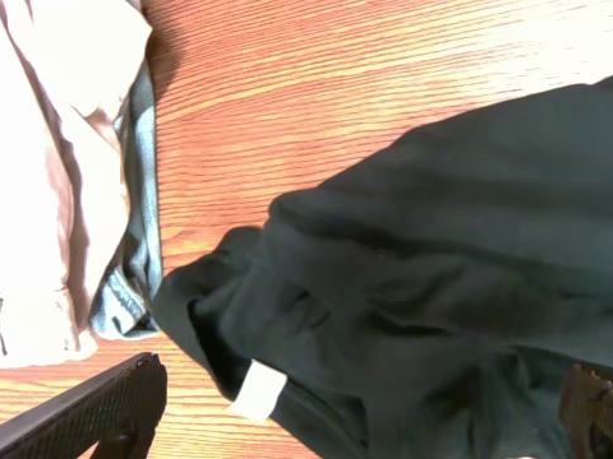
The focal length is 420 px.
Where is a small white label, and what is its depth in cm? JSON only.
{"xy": [264, 381], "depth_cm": 27.8}
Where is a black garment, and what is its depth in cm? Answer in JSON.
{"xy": [545, 237], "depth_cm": 23.1}
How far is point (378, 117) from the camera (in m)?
0.26
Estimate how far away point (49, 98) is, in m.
0.24
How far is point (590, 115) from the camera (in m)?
0.23
